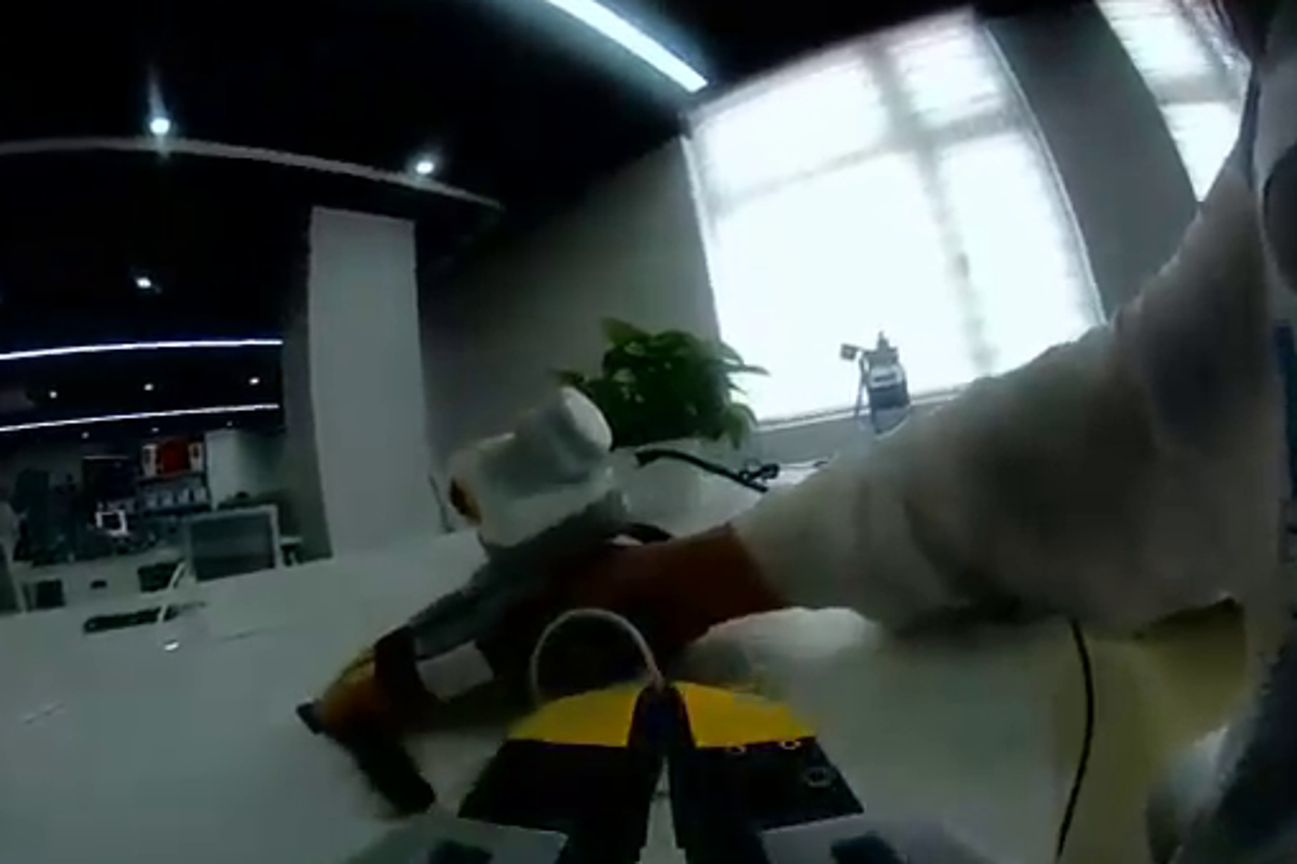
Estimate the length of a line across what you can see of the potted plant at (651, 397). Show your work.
True span ≈ 26.0 cm
Endpoints: (603, 354), (717, 457)
Apparent span = √((717 - 603)² + (457 - 354)²) = 154 px
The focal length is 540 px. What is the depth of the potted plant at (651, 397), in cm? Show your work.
Depth = focal length × true span / apparent span = 540 × 26.0 / 154 = 91.2 cm
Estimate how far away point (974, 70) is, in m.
1.528
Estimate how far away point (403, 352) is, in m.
2.691
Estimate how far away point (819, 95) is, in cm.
197.7
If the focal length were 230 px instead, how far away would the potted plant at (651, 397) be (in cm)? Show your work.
Depth = focal length × true span / apparent span = 230 × 26.0 / 154 = 38.8 cm
